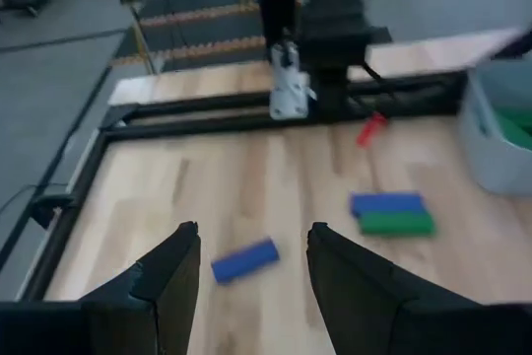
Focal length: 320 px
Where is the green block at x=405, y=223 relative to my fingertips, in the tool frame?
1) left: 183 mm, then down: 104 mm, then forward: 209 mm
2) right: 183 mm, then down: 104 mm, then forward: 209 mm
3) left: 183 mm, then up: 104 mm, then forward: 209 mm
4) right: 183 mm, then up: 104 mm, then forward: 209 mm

2

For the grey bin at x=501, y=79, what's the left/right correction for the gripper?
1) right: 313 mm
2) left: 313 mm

1

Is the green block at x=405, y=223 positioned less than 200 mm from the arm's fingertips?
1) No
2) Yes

1

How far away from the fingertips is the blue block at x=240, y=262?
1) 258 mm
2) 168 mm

1

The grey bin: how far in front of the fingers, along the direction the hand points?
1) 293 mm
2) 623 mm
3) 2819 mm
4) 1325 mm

1

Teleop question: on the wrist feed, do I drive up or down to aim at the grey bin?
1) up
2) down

1

